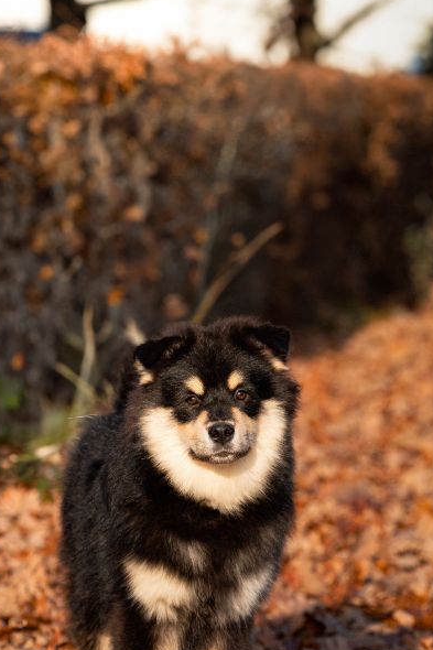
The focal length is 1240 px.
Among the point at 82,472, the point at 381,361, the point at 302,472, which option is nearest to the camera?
the point at 82,472

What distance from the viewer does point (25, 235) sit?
400 inches

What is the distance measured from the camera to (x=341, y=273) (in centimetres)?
1714

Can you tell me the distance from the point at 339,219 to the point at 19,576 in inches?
420

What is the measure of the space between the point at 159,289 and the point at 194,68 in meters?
2.32

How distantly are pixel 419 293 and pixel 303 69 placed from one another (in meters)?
4.10

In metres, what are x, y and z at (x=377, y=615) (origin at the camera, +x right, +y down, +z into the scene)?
(0.93, 1.67, 7.05)

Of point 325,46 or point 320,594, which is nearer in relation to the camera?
point 320,594

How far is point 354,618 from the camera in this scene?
6975mm

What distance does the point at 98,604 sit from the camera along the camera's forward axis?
16.9ft

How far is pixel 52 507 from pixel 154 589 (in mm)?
3636

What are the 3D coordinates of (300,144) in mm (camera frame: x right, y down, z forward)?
(1007, -2162, 15088)

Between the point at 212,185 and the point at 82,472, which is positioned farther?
the point at 212,185

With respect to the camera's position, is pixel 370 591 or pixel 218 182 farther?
pixel 218 182

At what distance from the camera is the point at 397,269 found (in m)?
18.5

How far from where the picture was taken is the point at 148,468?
4.81 m

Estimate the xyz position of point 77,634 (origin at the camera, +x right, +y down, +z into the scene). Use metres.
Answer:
(-0.61, 1.36, 5.37)

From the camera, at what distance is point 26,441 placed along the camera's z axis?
9.59 m

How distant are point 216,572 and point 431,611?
274cm

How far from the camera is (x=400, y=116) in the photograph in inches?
716

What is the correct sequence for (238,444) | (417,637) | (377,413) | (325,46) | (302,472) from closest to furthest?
(238,444), (417,637), (302,472), (377,413), (325,46)

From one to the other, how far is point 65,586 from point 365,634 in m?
1.98

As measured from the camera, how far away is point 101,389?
10.4 metres
